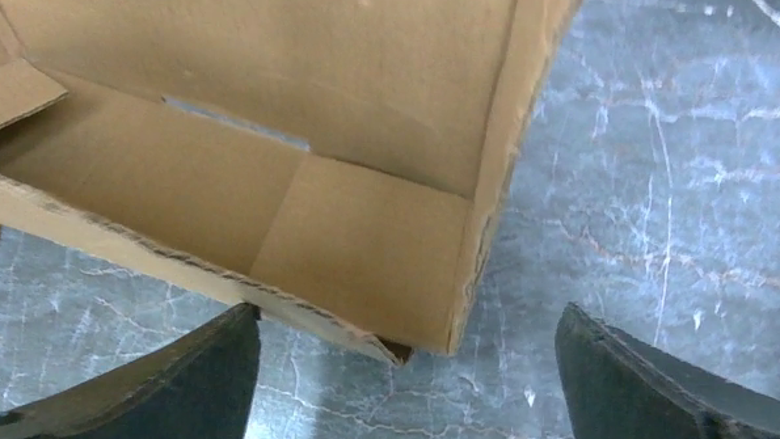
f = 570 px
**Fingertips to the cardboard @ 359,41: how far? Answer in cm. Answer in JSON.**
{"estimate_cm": 7.1}

